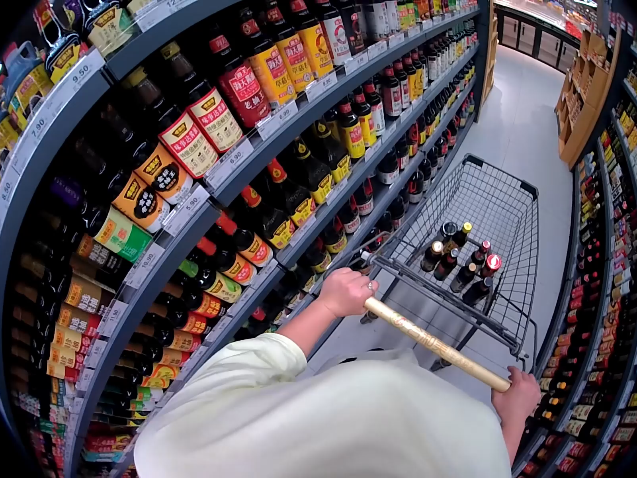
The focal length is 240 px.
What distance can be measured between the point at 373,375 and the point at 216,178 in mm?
386

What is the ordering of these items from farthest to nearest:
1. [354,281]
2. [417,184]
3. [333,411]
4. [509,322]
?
[417,184] > [509,322] > [354,281] > [333,411]

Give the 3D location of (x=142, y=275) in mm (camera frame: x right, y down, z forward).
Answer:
(-322, 67, 354)

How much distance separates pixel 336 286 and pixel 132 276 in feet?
1.259

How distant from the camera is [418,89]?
817 mm

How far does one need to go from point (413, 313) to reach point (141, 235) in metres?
1.314

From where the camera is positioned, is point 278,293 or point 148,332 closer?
point 148,332

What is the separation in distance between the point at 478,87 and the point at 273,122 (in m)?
2.410

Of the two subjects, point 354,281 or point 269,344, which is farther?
point 354,281

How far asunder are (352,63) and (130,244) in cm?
61.4

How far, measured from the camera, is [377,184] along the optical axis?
1112 millimetres

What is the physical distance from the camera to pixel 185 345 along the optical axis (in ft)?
1.813

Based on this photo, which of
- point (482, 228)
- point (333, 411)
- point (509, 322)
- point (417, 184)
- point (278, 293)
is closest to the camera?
point (333, 411)

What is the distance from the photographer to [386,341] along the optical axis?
1.259 metres

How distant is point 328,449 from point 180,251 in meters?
0.392

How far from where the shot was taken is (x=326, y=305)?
45.7 centimetres

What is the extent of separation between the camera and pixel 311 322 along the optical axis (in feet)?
1.434

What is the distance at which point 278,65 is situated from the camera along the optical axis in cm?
36.1

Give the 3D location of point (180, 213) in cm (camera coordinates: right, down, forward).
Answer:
(-23.9, -4.2, 37.1)

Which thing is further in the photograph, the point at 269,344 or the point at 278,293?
the point at 278,293

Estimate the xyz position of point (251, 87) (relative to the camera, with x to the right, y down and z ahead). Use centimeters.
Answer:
(-12.1, -26.4, 35.7)

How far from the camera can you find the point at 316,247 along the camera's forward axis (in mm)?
894

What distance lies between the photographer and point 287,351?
14.26 inches
